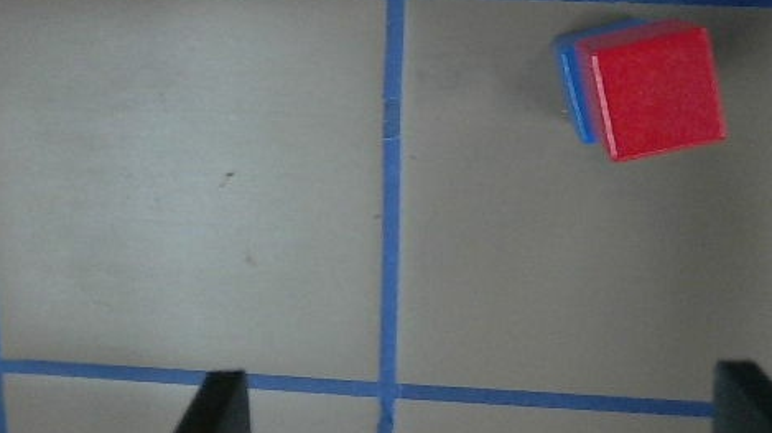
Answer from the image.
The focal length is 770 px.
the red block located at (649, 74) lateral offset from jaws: right by 8.3 cm
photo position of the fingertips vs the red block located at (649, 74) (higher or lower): lower
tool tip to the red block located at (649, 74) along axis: 16.6 cm
